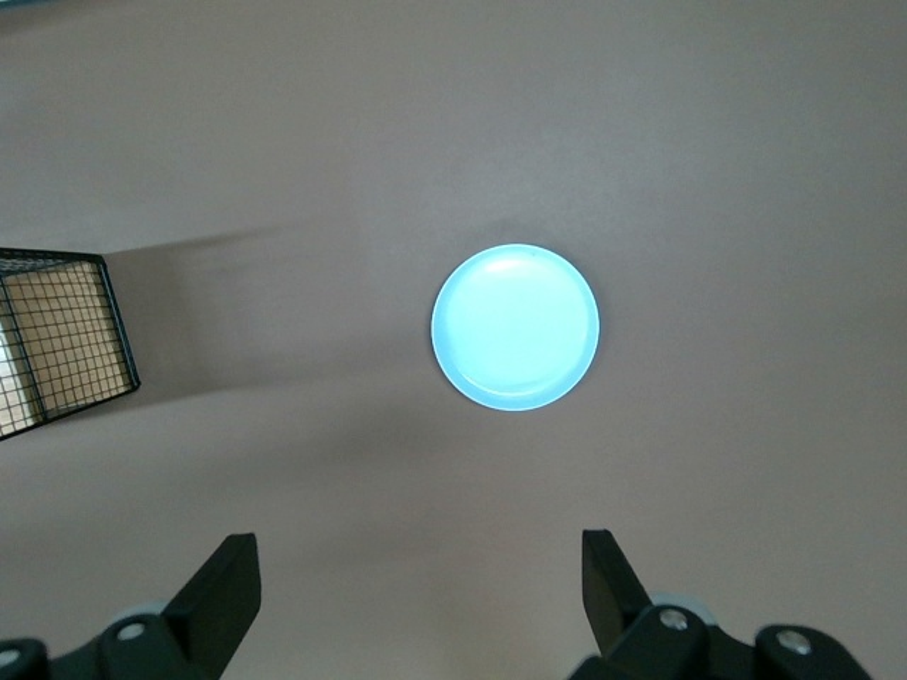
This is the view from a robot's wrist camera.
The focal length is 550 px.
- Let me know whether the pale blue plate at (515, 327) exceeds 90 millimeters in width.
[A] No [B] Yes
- B
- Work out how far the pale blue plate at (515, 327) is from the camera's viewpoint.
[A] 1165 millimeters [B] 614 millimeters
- B
